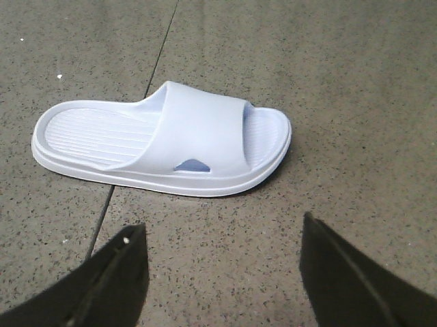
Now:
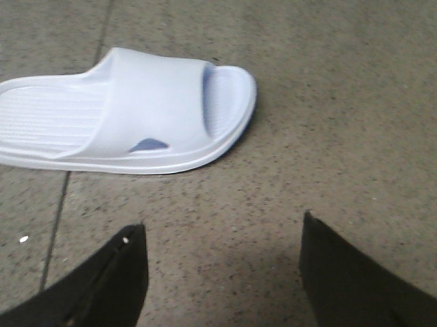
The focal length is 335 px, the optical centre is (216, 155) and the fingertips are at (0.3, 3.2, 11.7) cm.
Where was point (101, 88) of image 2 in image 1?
[150, 116]
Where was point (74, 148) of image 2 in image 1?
[122, 163]
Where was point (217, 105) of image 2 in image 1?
[255, 141]
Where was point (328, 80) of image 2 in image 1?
[358, 131]
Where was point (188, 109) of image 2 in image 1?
[230, 137]
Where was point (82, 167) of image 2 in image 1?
[127, 183]
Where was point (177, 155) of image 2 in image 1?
[217, 179]
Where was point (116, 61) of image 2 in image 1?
[168, 92]
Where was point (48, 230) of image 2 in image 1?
[89, 235]
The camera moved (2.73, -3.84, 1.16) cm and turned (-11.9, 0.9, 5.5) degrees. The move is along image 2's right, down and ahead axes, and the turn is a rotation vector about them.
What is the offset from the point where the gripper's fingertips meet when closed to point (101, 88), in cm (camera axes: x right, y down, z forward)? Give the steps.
Match in image 1: (150, 116)
Lens distortion: small
With the camera's turn undone = (150, 116) rotated by (11.9, -0.9, -5.5) degrees = (134, 50)
Disparity in y = 50 - 88 = -38 px
Pixels from centre = 50 - 155 = -105 px
Depth = (focal length * move down - pixels from centre * move ahead) / disparity = (335 * (-3.84) - (-105) * 1.16) / (-38) = (-1286.4 - (-121.8)) / (-38) = -1164.6 / (-38) = 30.6 cm
Right of the camera = (x - centre x) * depth / focal length = (101 - 216) * 30.6 / 335 = -10.5 cm
Down from the camera = (y - centre y) * depth / focal length = (88 - 155) * 30.6 / 335 = -6.1 cm
Offset = (right, down, depth) - fingertips = (-10.5, -6.1, 30.6) - (0.3, 3.2, 11.7) = (-10.8, -9.3, 18.9) cm
Between the fingers? no
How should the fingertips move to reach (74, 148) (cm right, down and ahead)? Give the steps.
Match in image 1: (122, 163)
Lens distortion: small
With the camera's turn undone = (122, 163) rotated by (11.9, -0.9, -5.5) degrees = (113, 102)
Disparity in y = 102 - 148 = -46 px
Pixels from centre = 102 - 155 = -53 px
Depth = (focal length * move down - pixels from centre * move ahead) / disparity = (335 * (-3.84) - (-53) * 1.16) / (-46) = (-1286.4 - (-61.48)) / (-46) = -1224.92 / (-46) = 26.6 cm
Right of the camera = (x - centre x) * depth / focal length = (74 - 216) * 26.6 / 335 = -11.3 cm
Down from the camera = (y - centre y) * depth / focal length = (148 - 155) * 26.6 / 335 = -0.6 cm
Offset = (right, down, depth) - fingertips = (-11.3, -0.6, 26.6) - (0.3, 3.2, 11.7) = (-11.6, -3.8, 14.9) cm
Between the fingers? no
